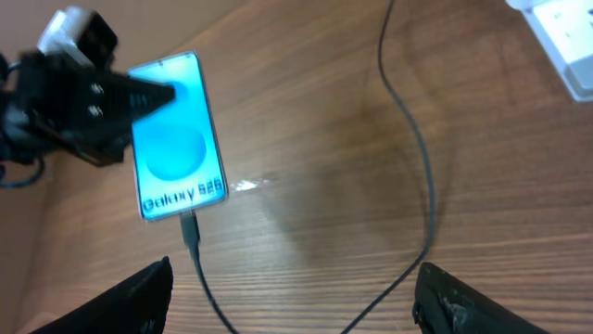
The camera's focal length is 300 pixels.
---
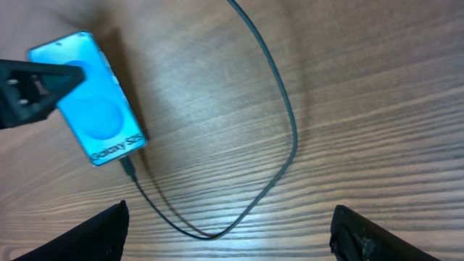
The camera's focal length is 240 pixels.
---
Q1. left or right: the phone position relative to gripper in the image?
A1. Left.

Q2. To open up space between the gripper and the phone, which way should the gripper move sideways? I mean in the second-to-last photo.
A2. Right.

